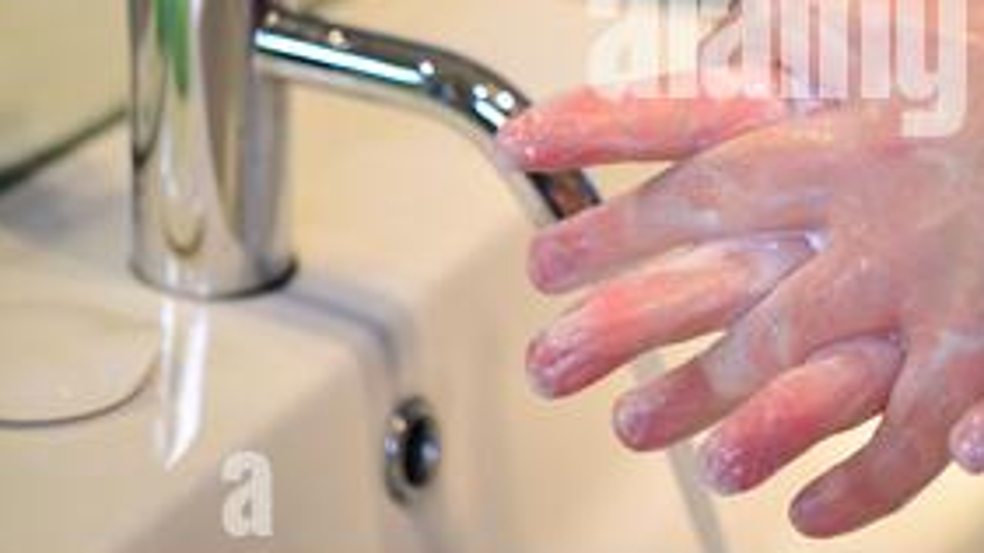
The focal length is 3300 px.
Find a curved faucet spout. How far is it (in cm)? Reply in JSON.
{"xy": [414, 92], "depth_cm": 82.8}
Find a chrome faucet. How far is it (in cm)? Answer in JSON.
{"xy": [246, 8], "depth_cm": 83.5}
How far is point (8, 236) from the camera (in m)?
0.879
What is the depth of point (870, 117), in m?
0.774
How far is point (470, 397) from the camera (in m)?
0.915
